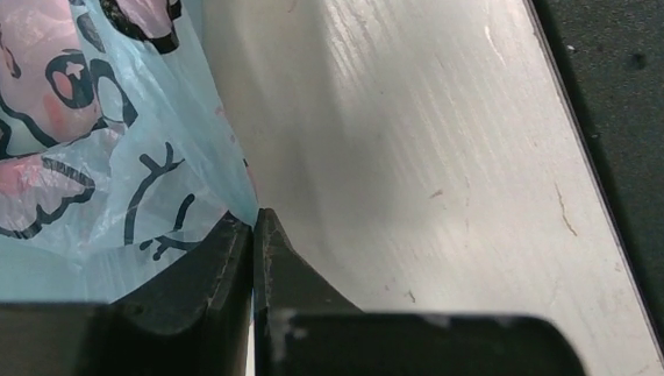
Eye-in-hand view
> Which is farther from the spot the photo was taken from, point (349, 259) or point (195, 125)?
point (349, 259)
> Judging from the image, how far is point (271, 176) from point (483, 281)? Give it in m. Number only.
0.077
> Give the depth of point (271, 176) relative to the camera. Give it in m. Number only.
0.174
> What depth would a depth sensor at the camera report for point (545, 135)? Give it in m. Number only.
0.150
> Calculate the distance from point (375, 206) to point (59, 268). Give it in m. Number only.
0.114
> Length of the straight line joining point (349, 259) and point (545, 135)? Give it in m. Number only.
0.074
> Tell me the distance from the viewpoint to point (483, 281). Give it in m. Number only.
0.171
